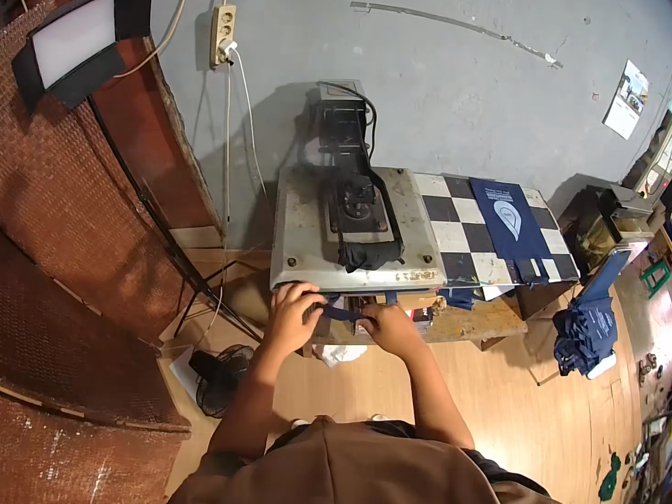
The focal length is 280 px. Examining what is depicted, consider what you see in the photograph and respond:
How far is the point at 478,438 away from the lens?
1254mm

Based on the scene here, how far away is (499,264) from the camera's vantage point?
2.840ft

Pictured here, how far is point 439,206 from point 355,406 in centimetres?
106.4

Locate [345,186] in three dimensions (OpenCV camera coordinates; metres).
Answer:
(0.023, -0.151, 0.647)

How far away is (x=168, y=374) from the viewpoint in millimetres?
1267

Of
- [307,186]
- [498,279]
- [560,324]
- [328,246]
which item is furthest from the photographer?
[560,324]

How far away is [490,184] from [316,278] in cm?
101.0

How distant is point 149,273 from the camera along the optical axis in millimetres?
1088

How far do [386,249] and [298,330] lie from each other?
21.2 cm

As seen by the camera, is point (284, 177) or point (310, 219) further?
point (284, 177)

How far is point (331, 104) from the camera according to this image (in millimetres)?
725

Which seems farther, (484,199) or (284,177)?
(484,199)

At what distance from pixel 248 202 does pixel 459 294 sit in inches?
45.98

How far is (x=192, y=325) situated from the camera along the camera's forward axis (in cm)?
148.1

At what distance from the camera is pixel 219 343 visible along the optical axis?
4.550 feet

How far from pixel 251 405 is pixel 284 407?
3.734 feet

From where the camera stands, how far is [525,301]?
4.179 feet

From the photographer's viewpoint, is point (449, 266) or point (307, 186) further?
point (449, 266)

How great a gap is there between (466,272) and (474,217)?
0.258 m

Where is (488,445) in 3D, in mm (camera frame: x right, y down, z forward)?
(932, 1141, 1207)

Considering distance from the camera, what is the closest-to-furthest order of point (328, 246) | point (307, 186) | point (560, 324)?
1. point (328, 246)
2. point (307, 186)
3. point (560, 324)

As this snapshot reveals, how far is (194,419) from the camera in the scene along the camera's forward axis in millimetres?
1224

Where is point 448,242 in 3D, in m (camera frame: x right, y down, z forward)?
(0.379, -0.032, 0.901)
